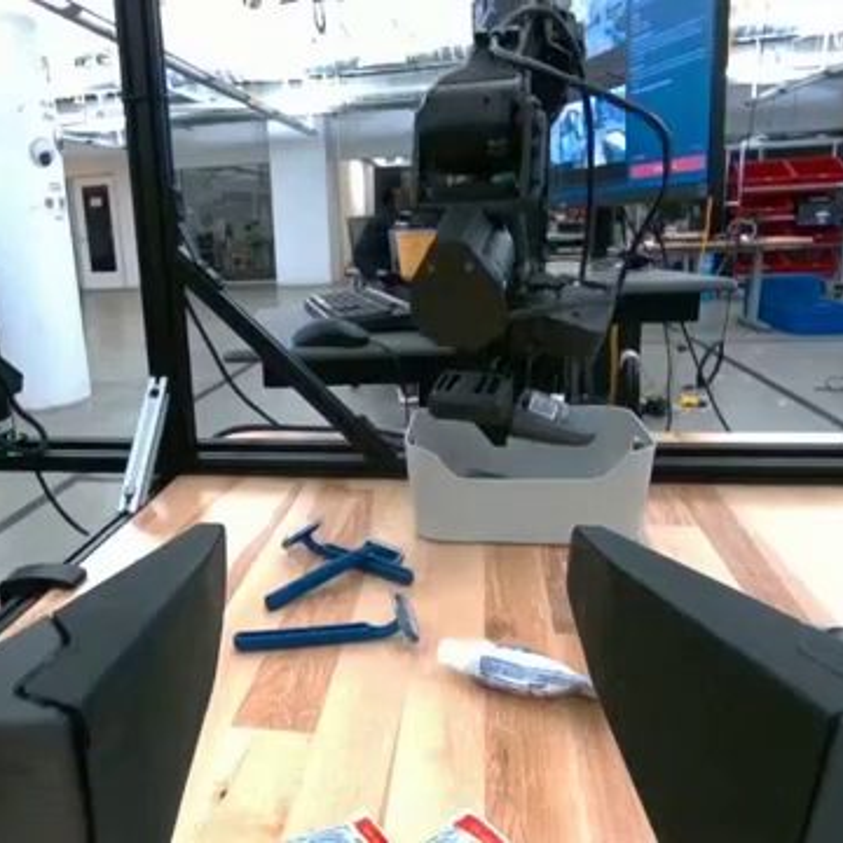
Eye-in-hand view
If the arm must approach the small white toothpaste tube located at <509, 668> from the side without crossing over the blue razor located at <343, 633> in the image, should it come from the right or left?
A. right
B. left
A
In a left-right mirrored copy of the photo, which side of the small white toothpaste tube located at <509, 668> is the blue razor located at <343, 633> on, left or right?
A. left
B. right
B
